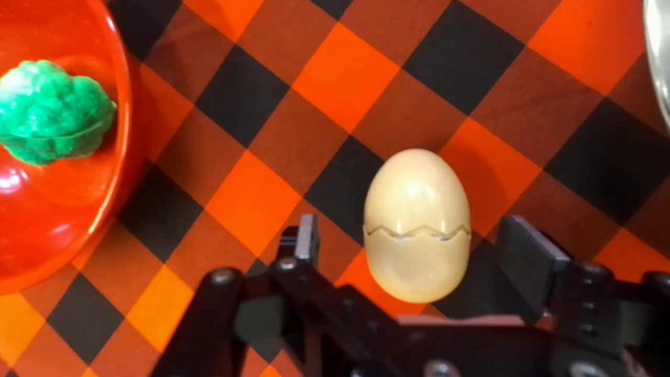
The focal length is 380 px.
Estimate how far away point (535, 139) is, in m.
0.181
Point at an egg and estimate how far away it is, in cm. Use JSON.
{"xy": [416, 203], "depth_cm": 15.1}
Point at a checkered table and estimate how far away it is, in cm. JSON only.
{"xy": [348, 79], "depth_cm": 19.9}
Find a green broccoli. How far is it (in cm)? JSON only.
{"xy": [52, 112], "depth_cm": 18.4}
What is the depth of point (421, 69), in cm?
19.1
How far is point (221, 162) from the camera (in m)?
0.214
